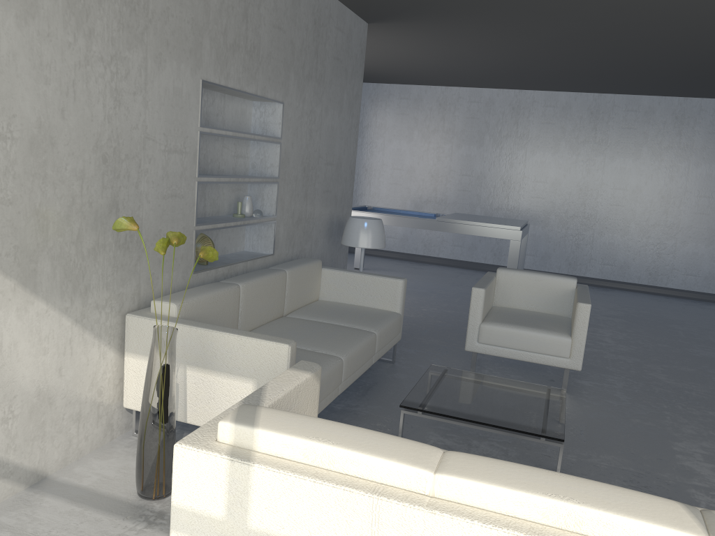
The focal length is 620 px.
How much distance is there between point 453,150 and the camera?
341 inches

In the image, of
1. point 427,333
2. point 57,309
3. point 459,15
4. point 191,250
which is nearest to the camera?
point 57,309

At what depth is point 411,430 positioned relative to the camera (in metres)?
3.20

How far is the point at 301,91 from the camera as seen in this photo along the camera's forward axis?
13.7 ft

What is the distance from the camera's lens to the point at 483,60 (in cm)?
640

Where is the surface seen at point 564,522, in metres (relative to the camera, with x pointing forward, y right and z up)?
(1.33, 0.45, -0.55)

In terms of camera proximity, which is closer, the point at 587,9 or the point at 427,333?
the point at 587,9

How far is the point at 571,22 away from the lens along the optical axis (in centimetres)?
459

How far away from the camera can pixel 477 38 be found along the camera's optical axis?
17.8 feet

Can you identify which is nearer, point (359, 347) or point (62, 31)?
point (62, 31)

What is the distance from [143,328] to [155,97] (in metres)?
1.03

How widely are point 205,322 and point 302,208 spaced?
1678 mm

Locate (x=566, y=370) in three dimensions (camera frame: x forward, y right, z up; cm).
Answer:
(397, 134, -66)

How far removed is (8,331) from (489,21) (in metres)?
4.05

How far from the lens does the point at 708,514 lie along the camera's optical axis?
52.3 inches

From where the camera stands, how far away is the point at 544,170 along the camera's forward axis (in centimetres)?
830

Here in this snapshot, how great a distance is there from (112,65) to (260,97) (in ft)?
4.11

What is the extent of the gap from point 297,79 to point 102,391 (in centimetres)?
237

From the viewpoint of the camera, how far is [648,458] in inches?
123

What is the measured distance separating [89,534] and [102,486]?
1.06 ft

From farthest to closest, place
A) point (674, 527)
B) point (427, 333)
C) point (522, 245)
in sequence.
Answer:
1. point (522, 245)
2. point (427, 333)
3. point (674, 527)

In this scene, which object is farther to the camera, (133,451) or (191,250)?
(191,250)

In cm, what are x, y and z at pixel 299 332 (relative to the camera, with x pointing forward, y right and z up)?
(344, -32, -36)
